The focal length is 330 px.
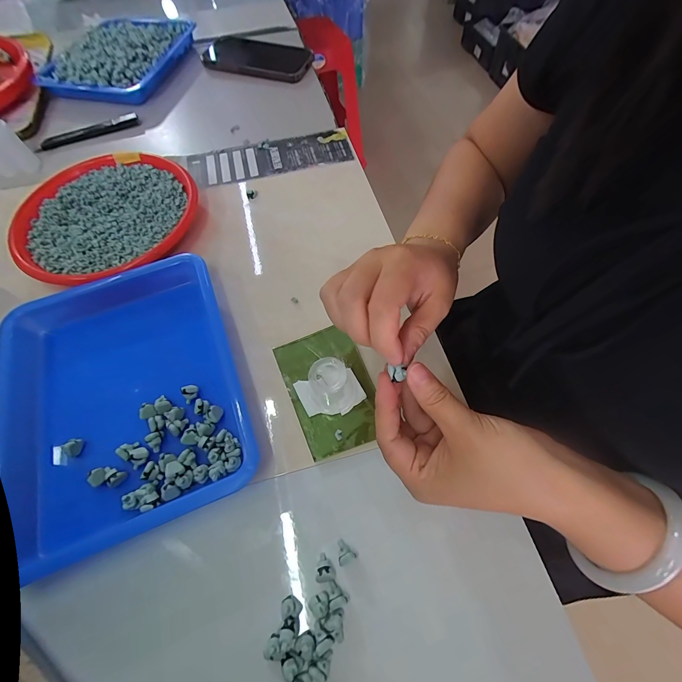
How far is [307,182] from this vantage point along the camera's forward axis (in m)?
0.39

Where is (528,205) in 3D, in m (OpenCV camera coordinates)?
(0.117, -0.084, 0.201)

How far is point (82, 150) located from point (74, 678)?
52.1 cm

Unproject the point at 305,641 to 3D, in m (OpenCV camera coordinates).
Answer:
(-0.020, 0.173, 0.195)

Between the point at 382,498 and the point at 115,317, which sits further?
the point at 115,317

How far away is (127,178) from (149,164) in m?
0.03

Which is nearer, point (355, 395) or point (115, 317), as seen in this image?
point (355, 395)

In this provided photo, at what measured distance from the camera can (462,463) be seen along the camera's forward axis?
0.562 feet

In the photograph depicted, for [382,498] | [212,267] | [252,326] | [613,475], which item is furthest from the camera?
[212,267]

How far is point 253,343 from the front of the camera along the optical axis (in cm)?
29.3

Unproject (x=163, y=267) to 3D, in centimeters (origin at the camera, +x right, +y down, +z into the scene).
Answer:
(-16.2, -6.8, 30.3)

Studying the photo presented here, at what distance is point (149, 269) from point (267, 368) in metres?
0.14

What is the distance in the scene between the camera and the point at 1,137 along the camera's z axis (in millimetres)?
366

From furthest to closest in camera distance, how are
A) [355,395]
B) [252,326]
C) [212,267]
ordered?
[212,267]
[252,326]
[355,395]

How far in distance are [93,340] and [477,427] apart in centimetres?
33.3

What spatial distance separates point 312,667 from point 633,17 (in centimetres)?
37.4

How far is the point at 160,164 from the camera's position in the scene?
1.220ft

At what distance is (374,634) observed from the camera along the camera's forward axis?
0.658 feet

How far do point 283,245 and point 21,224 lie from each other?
260 millimetres

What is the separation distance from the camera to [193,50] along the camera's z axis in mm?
548

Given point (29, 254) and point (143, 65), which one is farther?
point (143, 65)

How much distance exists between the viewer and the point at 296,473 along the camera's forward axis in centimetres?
24.4

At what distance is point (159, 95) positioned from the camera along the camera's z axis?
459 mm
